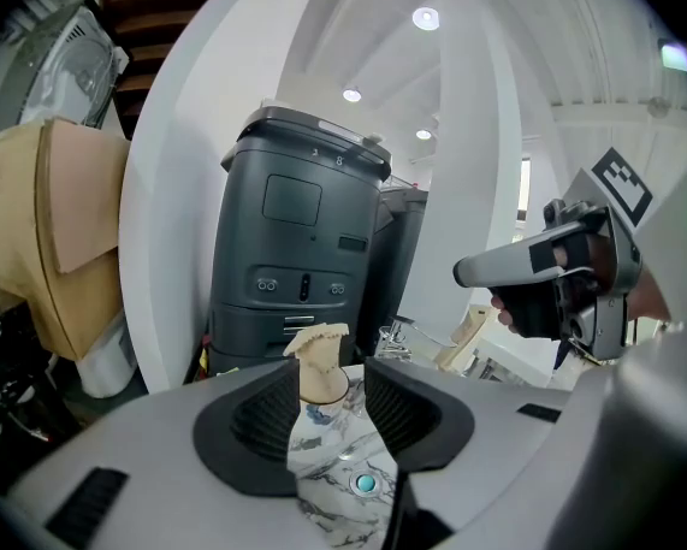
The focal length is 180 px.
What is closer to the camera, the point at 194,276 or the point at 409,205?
the point at 194,276

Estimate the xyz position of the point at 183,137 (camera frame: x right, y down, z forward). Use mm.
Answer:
(-412, -357, 301)

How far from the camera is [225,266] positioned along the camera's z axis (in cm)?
46.2

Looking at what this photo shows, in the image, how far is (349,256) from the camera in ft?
1.996

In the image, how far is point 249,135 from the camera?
1.283ft

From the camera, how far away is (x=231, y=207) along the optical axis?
43.2 cm

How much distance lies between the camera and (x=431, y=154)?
18.950 feet

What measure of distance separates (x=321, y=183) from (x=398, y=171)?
6880 millimetres

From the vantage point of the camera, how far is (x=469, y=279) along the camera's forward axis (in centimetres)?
13.1

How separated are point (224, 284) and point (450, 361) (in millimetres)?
572

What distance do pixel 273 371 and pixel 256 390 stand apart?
0.062 feet

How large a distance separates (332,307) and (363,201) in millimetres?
378

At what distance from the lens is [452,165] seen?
1.577 feet

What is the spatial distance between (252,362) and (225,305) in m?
0.222

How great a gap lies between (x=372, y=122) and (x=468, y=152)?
6.229 metres

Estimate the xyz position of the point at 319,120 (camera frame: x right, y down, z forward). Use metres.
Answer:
(-0.058, -0.398, 0.380)

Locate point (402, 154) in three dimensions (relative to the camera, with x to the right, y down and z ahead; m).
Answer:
(2.128, -4.237, 5.578)

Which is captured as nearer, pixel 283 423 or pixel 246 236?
pixel 283 423

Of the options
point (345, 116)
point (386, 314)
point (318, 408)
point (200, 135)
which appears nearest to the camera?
point (318, 408)

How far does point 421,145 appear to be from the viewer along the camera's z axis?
5525 millimetres

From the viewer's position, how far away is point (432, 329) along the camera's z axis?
1.718 ft

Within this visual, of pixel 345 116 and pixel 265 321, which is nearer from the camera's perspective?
pixel 265 321

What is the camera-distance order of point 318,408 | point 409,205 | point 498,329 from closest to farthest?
point 318,408
point 498,329
point 409,205
